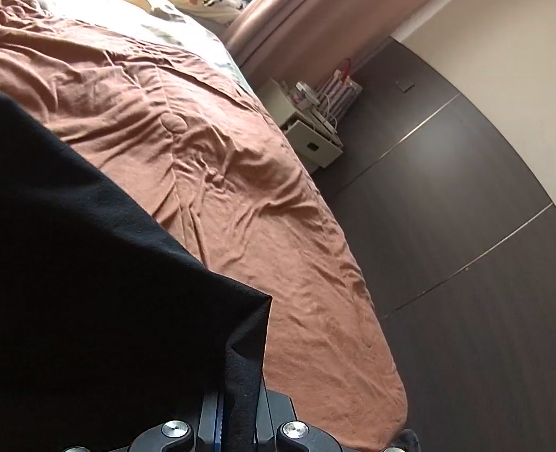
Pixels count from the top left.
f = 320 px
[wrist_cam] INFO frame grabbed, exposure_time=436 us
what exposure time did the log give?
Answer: The logged exposure time is 436 us.
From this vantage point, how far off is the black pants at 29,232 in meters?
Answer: Approximately 0.096 metres
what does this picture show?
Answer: A gripper holding or touching a black piece of fabric over a bed with a wrinkled reddish-brown cover.
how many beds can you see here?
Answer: There is one bed.
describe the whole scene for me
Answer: It's a tilted view of a bedroom, with black cloth in front of the gripper and a rumpled reddish-brown cover on the bed. A small pale cabinet with clutter on top stands beside the bed, near a pinkish curtain. Dark panels with thin lines between them run along the right side.
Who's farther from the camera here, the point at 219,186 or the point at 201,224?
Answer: The point at 219,186
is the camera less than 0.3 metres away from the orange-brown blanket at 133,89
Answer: No
